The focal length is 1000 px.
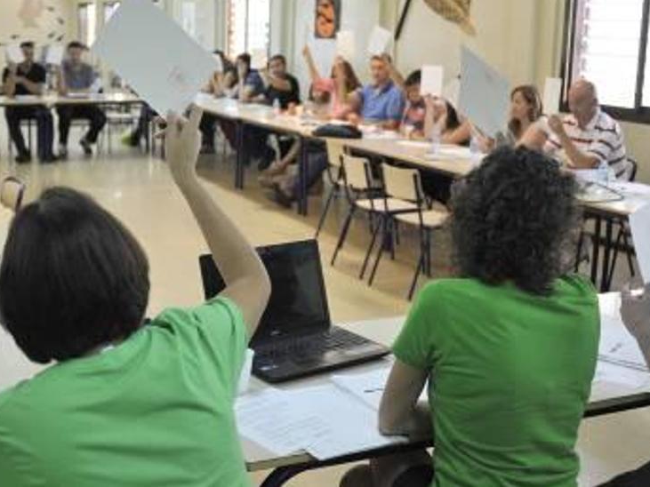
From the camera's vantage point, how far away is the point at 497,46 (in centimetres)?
809

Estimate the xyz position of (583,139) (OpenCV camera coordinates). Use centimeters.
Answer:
(152, -61, 604)

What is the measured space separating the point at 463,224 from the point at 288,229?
5579 millimetres

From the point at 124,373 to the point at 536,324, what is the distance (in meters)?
0.88

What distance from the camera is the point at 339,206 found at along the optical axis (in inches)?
334

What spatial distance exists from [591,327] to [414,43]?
25.1 ft

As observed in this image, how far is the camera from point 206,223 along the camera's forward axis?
1.57 m

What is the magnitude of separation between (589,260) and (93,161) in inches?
252

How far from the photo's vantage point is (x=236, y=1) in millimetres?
12979

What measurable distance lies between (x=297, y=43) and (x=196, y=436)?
1045 centimetres

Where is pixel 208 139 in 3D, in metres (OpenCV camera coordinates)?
(-1.37, -1.22, 11.66)

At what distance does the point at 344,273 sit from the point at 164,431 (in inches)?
198

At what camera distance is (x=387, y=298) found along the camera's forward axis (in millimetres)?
5651

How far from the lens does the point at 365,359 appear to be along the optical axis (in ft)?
8.05

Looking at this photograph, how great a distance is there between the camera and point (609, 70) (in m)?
7.37

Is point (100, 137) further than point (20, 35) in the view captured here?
No

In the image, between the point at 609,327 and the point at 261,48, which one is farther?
the point at 261,48

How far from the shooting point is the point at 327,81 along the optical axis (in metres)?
9.83

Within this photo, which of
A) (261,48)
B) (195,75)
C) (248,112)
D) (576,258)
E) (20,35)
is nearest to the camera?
(195,75)

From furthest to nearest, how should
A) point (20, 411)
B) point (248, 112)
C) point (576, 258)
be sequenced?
point (248, 112)
point (576, 258)
point (20, 411)

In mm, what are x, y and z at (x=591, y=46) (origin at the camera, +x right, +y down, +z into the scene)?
(1925, -1428, 7438)

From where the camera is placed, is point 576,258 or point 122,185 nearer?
point 576,258

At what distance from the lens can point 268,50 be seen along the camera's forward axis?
11979mm
